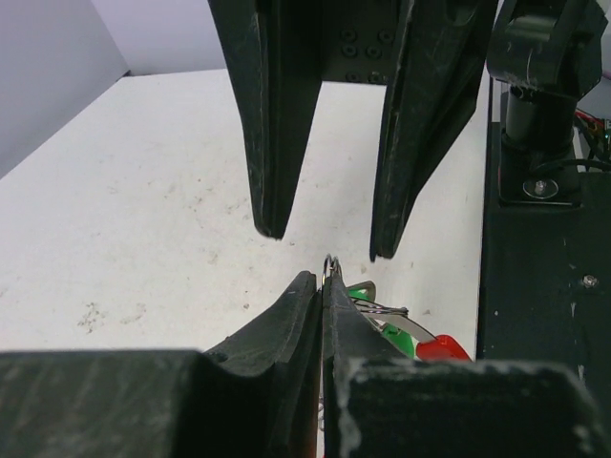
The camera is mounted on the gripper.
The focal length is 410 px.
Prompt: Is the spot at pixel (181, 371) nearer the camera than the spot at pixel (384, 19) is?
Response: yes

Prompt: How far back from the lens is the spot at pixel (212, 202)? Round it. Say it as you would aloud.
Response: forty-nine centimetres

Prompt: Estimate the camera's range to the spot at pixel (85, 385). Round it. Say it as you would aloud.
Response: three centimetres

